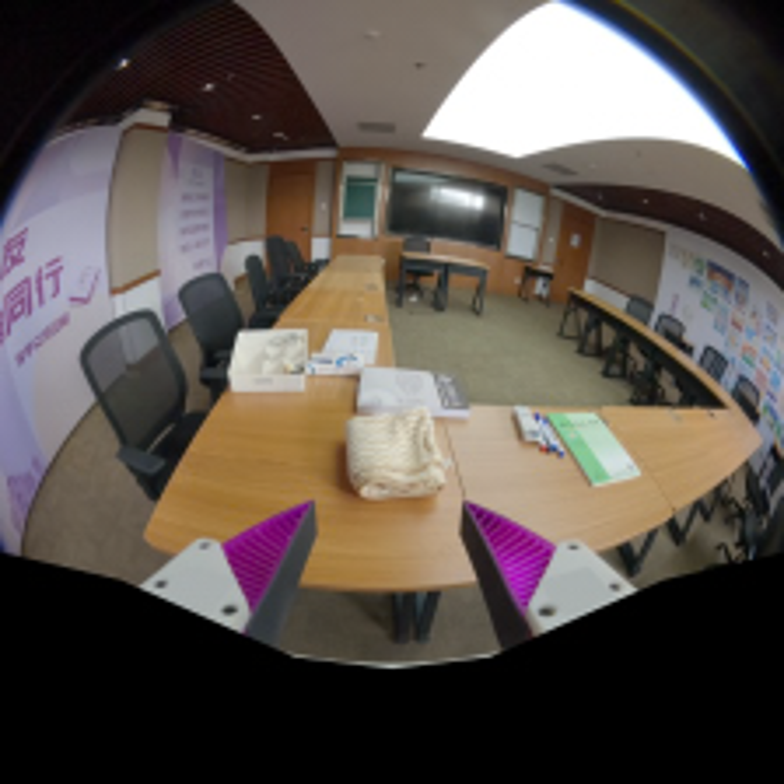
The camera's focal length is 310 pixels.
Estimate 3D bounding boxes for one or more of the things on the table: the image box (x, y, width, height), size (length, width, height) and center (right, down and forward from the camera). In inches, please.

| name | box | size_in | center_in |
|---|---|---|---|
| cream knitted blanket | [346, 410, 102, 90] | [6.8, 6.3, 2.8] | [0.1, 4.9, 22.6] |

